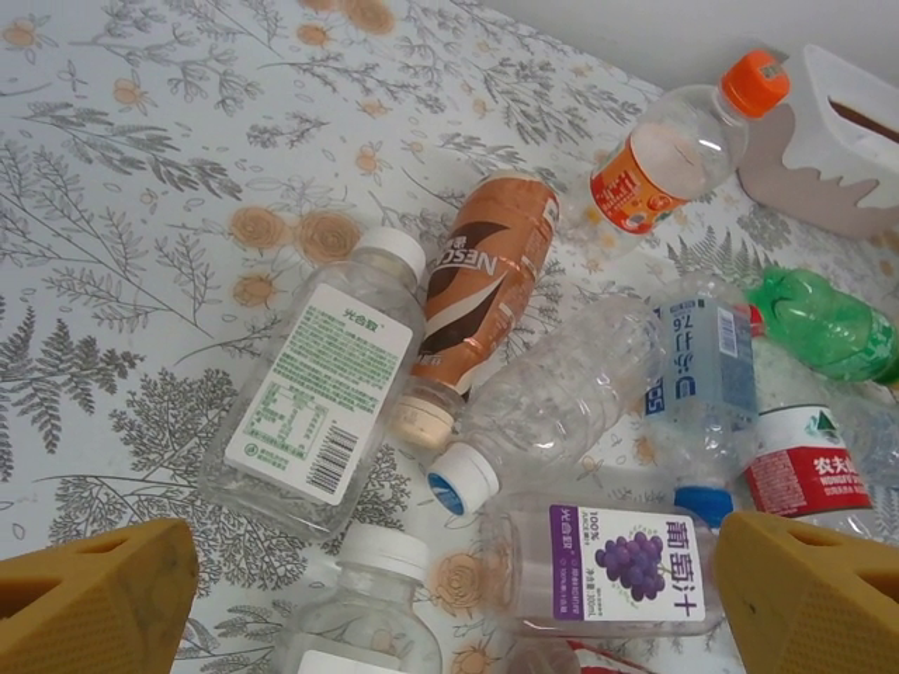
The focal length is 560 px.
Input: Horizontal direction for moving the white-labelled bottle @ 288,459 to the brown bottle @ 488,267? (left/right)
Output: Right
Input: in the photo, does the brown bottle @ 488,267 have to go down or up to get to the white-labelled bottle @ 288,459?
Output: Down
Input: Is a 5.3 cm forward movement of the gripper going to undershoot the white-labelled bottle @ 288,459 with the fingertips?
Output: Yes
